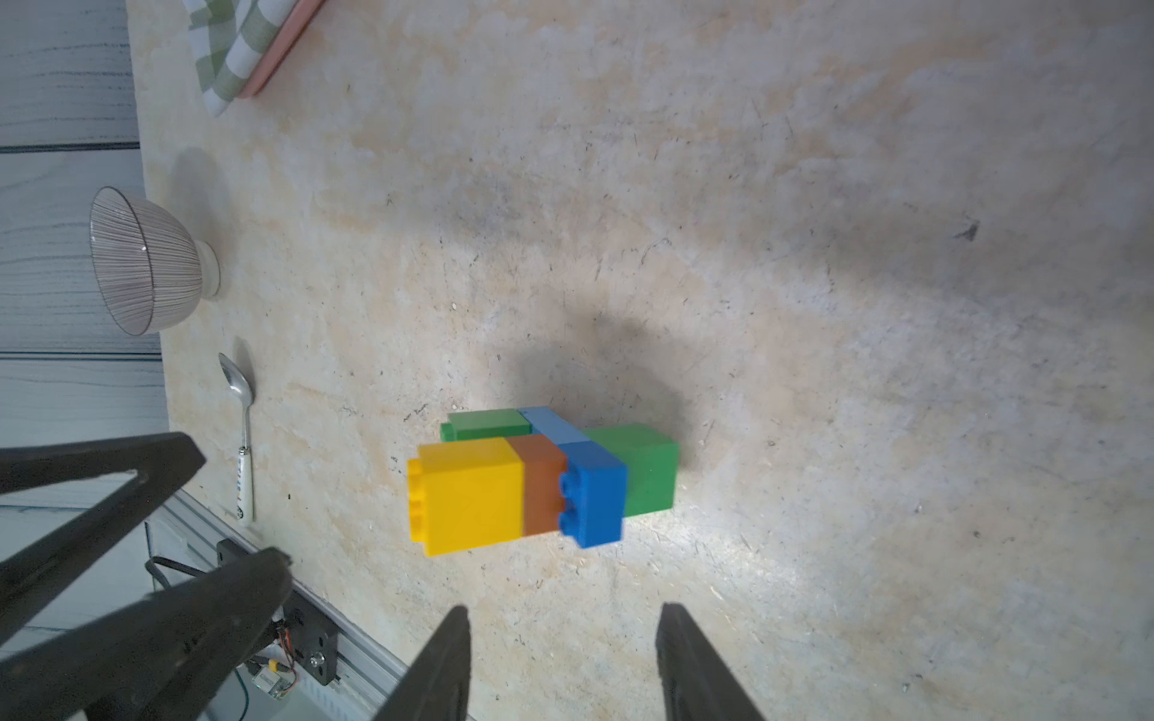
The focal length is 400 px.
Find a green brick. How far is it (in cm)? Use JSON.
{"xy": [499, 424], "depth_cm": 19.1}
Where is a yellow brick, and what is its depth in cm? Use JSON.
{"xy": [466, 476], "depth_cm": 14.5}
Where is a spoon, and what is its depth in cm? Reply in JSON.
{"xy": [238, 381], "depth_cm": 41.4}
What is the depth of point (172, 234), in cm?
36.3
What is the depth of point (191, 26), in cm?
34.0
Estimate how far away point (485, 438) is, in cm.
16.8
